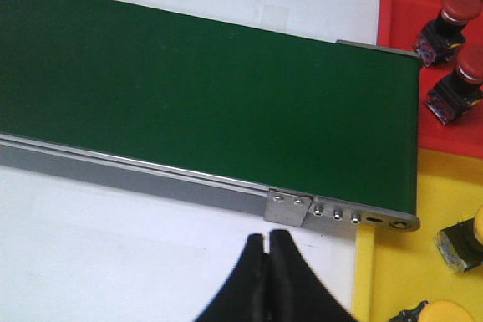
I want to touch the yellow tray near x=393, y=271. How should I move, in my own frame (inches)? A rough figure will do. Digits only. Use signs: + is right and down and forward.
(4, 6, 7)

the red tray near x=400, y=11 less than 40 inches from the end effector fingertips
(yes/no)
yes

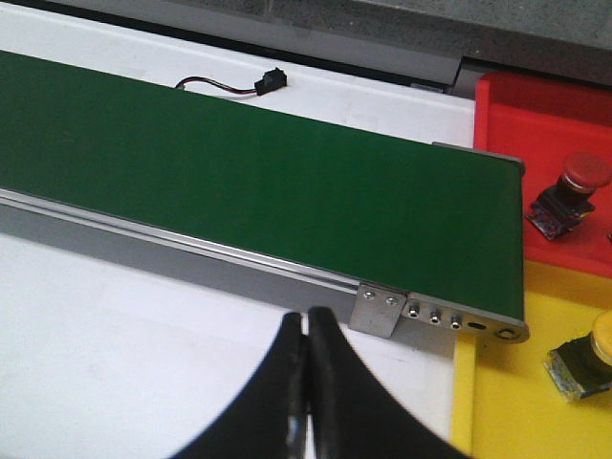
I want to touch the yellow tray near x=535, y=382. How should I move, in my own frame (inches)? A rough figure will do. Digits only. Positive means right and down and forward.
(7, 7, 7)

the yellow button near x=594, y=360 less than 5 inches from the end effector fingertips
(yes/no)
no

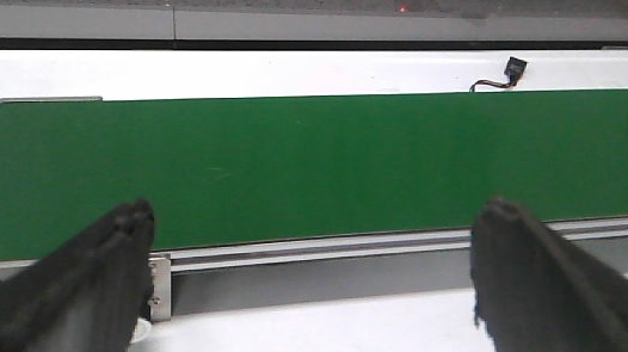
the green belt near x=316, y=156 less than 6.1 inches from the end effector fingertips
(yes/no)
no

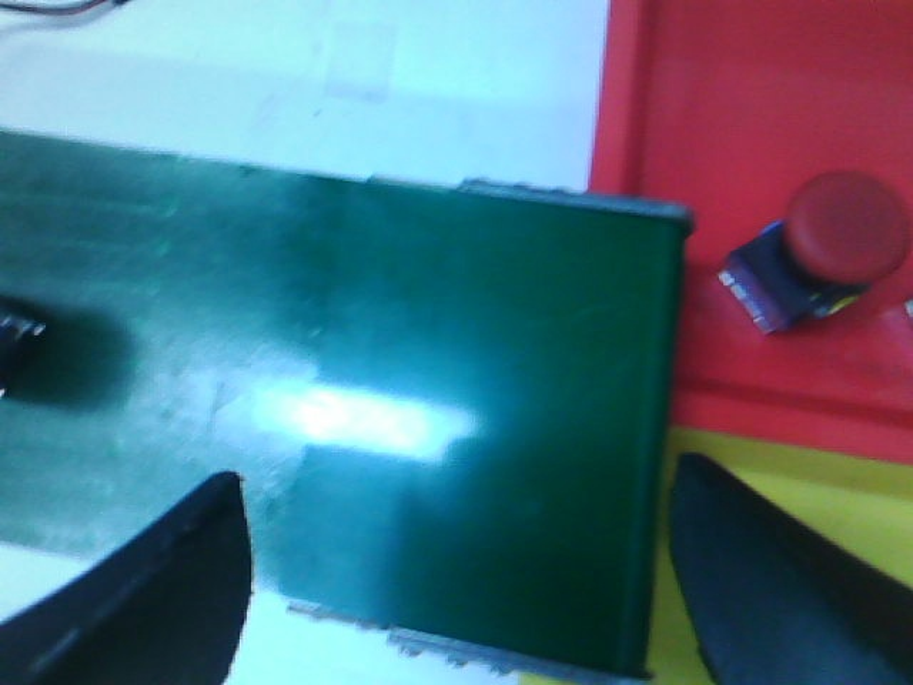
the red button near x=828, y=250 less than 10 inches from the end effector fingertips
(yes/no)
yes

